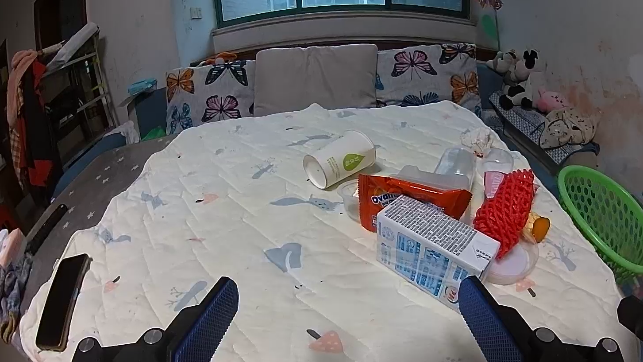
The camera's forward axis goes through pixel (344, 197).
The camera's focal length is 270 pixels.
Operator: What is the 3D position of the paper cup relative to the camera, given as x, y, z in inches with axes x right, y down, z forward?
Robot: 0.3, -2.6, 14.5
